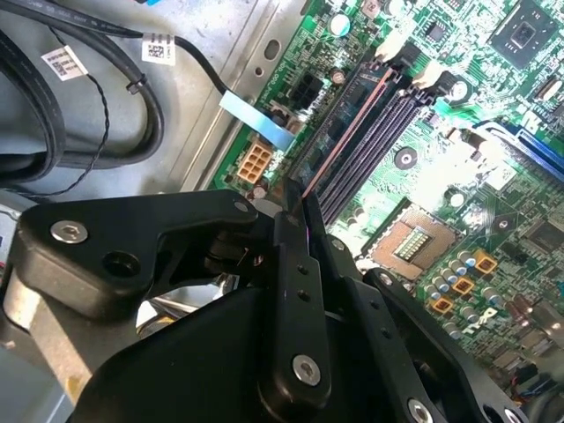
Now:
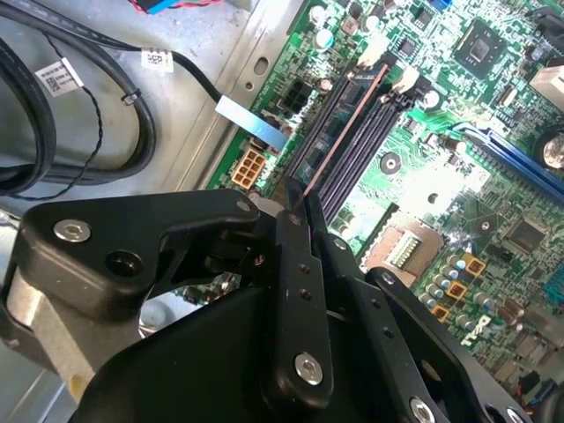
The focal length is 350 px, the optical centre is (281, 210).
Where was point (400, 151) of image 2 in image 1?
[418, 145]
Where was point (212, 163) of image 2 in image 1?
[220, 152]
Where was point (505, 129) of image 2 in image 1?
[541, 124]
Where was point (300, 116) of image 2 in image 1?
[311, 108]
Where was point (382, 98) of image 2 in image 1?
[401, 91]
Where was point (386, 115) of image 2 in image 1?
[404, 110]
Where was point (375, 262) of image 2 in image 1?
[382, 254]
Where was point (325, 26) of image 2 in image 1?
[343, 8]
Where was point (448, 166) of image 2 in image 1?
[469, 163]
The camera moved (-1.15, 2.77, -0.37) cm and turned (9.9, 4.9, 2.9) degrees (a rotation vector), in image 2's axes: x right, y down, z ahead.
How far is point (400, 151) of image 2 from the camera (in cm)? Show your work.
Same point in image 1: (418, 145)
Lens distortion: small
With the camera's turn undone = (418, 145) rotated by (-9.9, -4.9, -2.9) degrees = (381, 201)
Disparity in y = 201 − 151 = 50 px
Pixels from centre = 201 − 210 = -9 px
Depth = (focal length × move down − pixels from centre × move ahead) ÷ disparity = (350 × 2.77 − (-9) × (-0.37)) ÷ 50 = (969.5 − 3.33) ÷ 50 = 966.17 ÷ 50 = 19.3 cm
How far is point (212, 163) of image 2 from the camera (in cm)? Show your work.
Same point in image 1: (220, 152)
Lens distortion: small
With the camera's turn undone = (220, 152) rotated by (-9.9, -4.9, -2.9) degrees = (188, 216)
Disparity in y = 216 − 163 = 53 px
Pixels from centre = 216 − 210 = 6 px
Depth = (focal length × move down − pixels from centre × move ahead) ÷ disparity = (350 × 2.77 − 6 × (-0.37)) ÷ 53 = (969.5 − (-2.22)) ÷ 53 = 971.72 ÷ 53 = 18.3 cm
